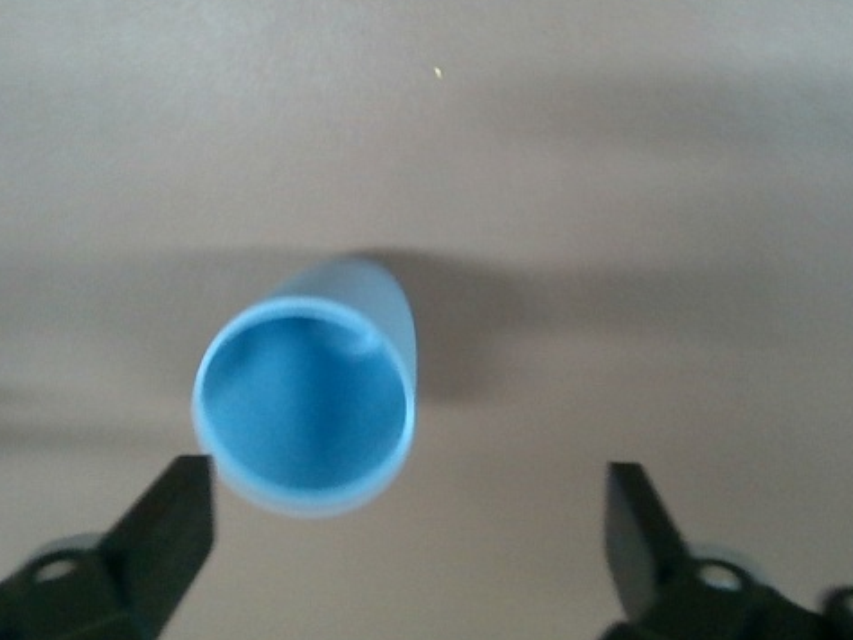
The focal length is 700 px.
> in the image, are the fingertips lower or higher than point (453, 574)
higher
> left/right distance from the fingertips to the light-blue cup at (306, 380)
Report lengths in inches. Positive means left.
+2.3
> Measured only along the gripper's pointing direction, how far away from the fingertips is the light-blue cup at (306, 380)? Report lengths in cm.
15.4
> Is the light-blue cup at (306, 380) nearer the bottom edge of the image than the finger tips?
no
